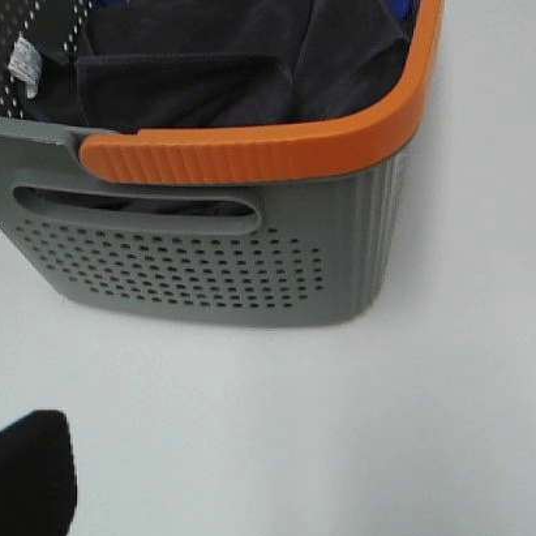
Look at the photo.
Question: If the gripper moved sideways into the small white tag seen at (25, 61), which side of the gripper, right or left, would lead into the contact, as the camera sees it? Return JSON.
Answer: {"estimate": "left"}

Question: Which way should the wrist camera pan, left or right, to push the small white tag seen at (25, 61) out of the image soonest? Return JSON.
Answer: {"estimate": "right"}

